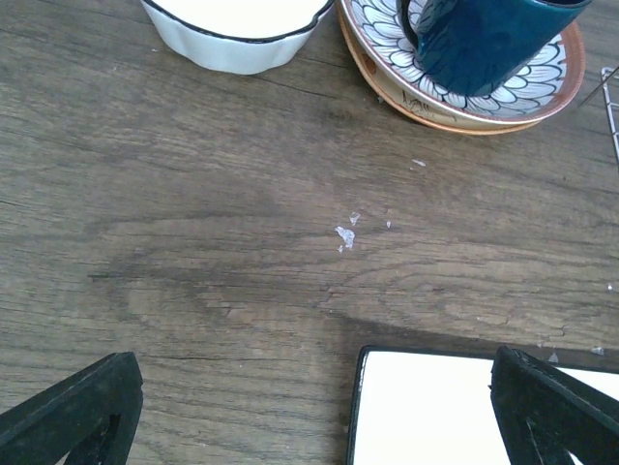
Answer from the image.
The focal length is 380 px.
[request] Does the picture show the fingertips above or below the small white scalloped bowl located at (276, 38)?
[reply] In the picture, the fingertips are below the small white scalloped bowl located at (276, 38).
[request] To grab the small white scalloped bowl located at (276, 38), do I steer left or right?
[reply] For the small white scalloped bowl located at (276, 38), it's left.
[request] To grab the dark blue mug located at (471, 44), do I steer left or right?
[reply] For the dark blue mug located at (471, 44), it's right.
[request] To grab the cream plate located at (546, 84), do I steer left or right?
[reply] For the cream plate located at (546, 84), it's right.
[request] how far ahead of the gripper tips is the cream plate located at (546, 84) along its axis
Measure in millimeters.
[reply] Roughly 249 millimeters.
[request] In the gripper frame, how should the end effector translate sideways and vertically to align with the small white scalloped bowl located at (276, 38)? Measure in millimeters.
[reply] The sideways and vertical offset from the gripper's axis to the small white scalloped bowl located at (276, 38) is 24 millimeters to the left and 84 millimeters up.
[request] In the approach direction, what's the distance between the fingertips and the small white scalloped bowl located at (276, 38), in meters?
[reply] 0.196 meters from the fingertips.
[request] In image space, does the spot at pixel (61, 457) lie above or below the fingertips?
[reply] In the photo, the spot at pixel (61, 457) is below the fingertips.
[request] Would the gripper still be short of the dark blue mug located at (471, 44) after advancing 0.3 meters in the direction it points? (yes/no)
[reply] no
